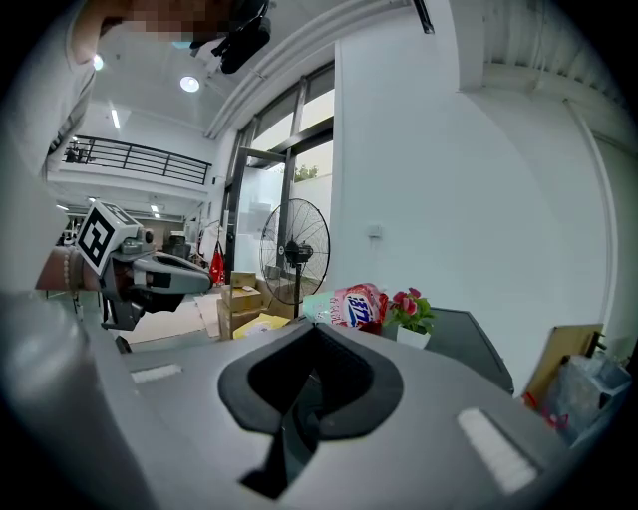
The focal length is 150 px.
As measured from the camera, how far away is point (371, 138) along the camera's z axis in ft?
3.164

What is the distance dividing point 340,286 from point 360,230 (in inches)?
17.60

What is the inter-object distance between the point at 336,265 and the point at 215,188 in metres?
3.697

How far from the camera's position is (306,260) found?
44.81 inches

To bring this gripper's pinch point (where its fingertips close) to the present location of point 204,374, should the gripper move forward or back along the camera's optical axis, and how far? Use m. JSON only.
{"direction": "back", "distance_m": 0.064}

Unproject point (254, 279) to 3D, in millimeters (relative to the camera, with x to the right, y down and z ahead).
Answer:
(-652, 299, 1489)

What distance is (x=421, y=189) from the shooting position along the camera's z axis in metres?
0.781

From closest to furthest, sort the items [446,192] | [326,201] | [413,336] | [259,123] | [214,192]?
1. [413,336]
2. [446,192]
3. [326,201]
4. [259,123]
5. [214,192]

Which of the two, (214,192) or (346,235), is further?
(214,192)

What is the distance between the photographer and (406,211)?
0.846 m

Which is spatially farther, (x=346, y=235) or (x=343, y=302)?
(x=346, y=235)

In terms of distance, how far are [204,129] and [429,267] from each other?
5.895 meters

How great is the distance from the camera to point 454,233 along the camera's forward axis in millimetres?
671

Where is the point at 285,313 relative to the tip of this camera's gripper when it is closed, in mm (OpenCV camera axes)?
(-281, 516, 1190)

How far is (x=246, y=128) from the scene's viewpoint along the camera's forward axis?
310.7cm

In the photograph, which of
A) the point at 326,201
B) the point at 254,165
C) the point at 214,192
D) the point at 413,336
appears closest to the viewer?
the point at 413,336

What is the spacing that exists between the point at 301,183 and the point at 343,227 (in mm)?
1045

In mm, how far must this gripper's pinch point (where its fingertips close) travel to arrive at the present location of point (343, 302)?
334

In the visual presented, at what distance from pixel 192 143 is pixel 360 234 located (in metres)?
5.351

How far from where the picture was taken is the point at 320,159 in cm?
167.2

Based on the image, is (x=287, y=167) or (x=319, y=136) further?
(x=287, y=167)

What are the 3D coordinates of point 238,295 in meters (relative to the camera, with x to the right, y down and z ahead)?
(-0.687, 0.391, 1.204)

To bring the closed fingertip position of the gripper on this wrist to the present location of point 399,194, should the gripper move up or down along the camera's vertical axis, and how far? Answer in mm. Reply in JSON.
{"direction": "up", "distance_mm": 415}

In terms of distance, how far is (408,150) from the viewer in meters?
0.808

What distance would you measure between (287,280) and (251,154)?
1723 millimetres

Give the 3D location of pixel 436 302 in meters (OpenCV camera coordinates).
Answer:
(0.693, 0.301, 0.721)

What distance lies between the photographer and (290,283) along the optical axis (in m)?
1.447
